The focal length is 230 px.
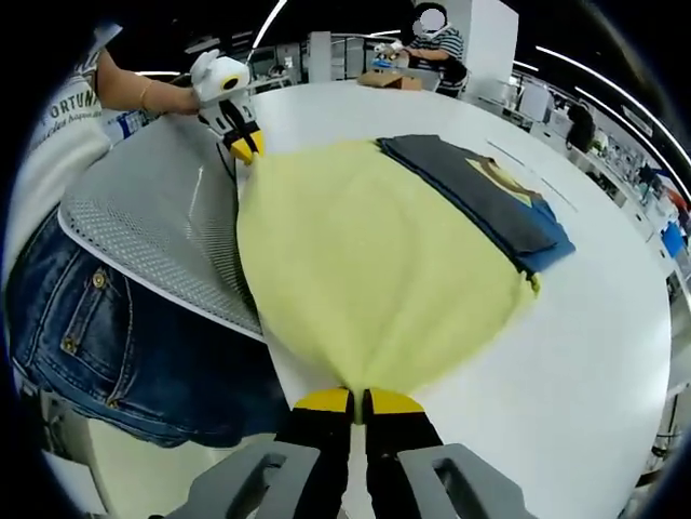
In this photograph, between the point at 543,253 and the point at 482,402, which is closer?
the point at 482,402

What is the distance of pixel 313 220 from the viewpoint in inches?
8.67

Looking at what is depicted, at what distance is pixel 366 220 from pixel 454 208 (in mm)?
113

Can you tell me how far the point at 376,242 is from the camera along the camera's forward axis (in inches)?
8.13

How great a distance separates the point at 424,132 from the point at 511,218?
321 millimetres

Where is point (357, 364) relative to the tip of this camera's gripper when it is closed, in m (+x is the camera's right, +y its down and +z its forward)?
(-0.010, -0.006, 0.000)

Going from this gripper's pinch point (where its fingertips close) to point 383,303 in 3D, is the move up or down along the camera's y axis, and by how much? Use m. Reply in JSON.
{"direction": "up", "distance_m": 0.038}

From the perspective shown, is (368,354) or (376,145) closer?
(368,354)

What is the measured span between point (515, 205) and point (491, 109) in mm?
2851

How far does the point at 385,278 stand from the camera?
181 millimetres

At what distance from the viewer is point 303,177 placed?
272 mm

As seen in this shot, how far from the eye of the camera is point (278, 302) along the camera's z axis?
155 mm

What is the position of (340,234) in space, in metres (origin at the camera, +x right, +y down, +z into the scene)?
(-0.014, -0.043, 0.210)

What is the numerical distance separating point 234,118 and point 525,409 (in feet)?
1.56

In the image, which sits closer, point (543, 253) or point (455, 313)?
point (455, 313)

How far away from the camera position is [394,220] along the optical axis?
0.744ft

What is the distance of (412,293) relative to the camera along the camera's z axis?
0.17 metres

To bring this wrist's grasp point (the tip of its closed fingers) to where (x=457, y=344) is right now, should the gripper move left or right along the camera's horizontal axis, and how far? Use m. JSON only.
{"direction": "right", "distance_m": 0.062}

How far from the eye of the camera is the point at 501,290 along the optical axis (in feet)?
0.58

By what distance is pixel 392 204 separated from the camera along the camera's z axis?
0.24 metres

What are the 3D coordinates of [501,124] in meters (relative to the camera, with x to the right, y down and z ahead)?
(0.590, -0.626, 0.623)

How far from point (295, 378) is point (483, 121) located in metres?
0.94

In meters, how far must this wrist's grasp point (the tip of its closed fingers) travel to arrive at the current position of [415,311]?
0.06

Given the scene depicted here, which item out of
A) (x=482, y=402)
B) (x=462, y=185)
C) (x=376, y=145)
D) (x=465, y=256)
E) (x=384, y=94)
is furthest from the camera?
(x=384, y=94)

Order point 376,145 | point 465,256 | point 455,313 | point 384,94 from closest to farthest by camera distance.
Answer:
point 455,313
point 465,256
point 376,145
point 384,94

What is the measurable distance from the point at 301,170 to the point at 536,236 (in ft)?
1.06

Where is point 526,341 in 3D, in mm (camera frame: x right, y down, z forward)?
(141, 50, 145)
